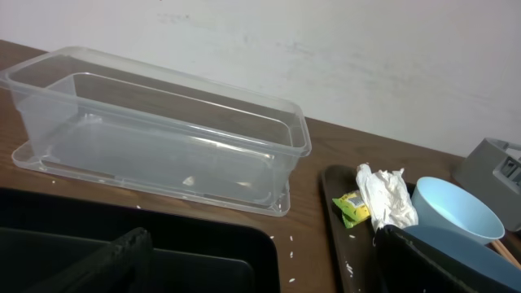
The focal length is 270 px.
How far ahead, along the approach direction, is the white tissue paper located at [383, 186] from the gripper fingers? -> approx. 23.5 centimeters
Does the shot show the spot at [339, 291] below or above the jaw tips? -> below
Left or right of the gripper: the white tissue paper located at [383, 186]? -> right
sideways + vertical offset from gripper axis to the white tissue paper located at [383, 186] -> right by 16.8 centimeters, down by 13.9 centimeters
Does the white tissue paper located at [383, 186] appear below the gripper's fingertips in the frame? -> no
